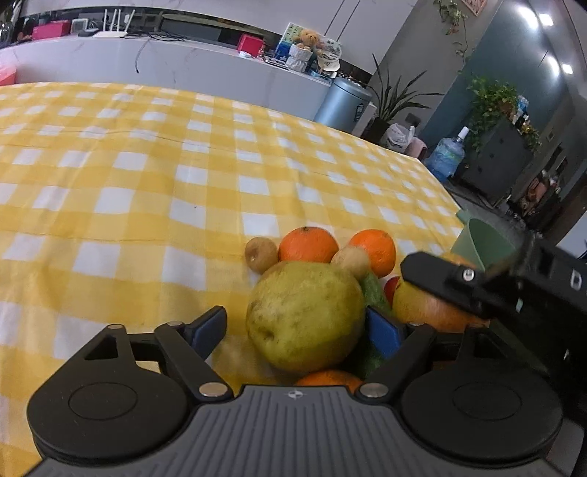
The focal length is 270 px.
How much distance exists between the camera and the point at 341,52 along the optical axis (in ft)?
4.849

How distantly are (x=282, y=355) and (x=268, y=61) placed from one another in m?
1.660

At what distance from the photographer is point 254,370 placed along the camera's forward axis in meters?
0.143

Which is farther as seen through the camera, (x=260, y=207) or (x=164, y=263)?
(x=260, y=207)

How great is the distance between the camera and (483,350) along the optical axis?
0.074 m

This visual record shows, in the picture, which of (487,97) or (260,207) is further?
(487,97)

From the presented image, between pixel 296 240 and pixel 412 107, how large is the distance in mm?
2400

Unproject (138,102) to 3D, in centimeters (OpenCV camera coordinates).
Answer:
(-21.2, -19.5, 29.0)

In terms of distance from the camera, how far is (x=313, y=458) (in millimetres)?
42

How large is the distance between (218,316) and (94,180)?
6.62 inches

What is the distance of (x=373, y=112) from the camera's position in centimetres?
168.3

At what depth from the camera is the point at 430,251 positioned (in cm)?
32.8

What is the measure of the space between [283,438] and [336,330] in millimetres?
82

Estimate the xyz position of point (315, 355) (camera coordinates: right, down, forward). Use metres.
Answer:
(0.010, 0.052, 0.124)

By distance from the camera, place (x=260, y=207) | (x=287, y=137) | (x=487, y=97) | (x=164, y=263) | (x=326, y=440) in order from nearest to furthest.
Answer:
(x=326, y=440)
(x=164, y=263)
(x=260, y=207)
(x=287, y=137)
(x=487, y=97)

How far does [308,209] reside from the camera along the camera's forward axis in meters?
0.272

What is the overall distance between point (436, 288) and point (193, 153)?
25.1 centimetres

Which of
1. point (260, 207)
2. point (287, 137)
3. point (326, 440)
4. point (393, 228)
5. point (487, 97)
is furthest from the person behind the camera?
point (487, 97)

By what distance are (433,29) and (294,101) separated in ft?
4.375

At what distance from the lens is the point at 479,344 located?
0.252ft

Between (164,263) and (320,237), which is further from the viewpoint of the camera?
(320,237)

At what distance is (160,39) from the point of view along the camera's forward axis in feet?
3.351

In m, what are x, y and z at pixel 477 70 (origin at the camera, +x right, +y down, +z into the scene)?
(1.641, -1.584, 1.679)
